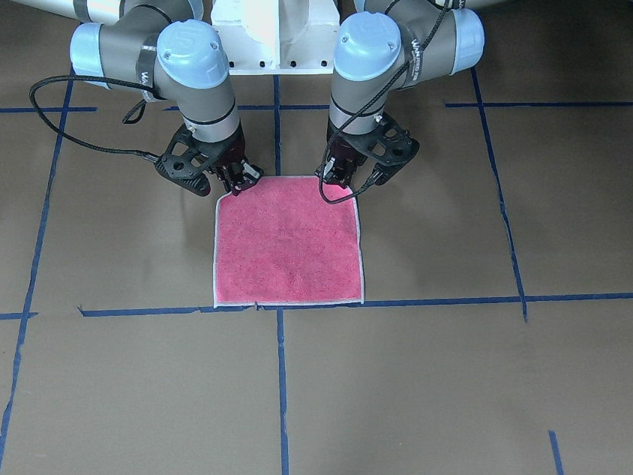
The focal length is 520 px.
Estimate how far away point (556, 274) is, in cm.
87.9
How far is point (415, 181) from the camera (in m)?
0.941
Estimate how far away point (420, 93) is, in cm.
101.9
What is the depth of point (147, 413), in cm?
75.9
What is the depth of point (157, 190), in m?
0.913
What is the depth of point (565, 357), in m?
0.817
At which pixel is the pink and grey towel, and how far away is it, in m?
(277, 241), 0.884 m
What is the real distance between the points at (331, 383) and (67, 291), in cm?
44.3
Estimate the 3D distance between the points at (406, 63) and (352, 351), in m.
0.429
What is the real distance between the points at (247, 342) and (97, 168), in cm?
41.7
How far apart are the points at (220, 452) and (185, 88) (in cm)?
49.8
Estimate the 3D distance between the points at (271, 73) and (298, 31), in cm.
10.8
